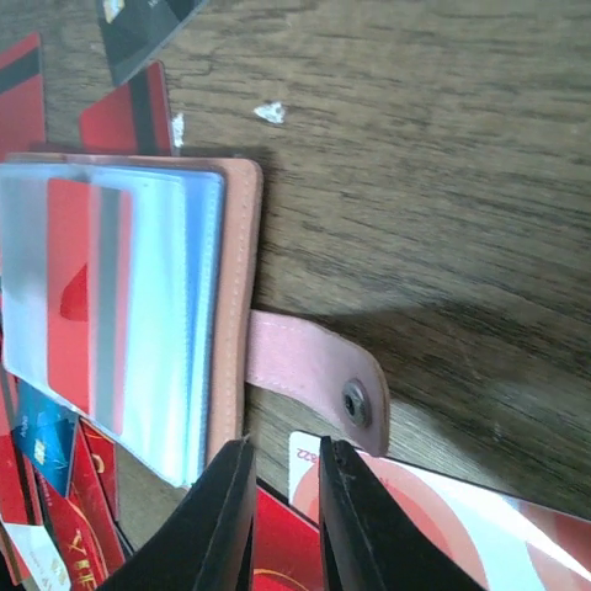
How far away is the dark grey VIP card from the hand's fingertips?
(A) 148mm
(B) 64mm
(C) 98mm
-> A
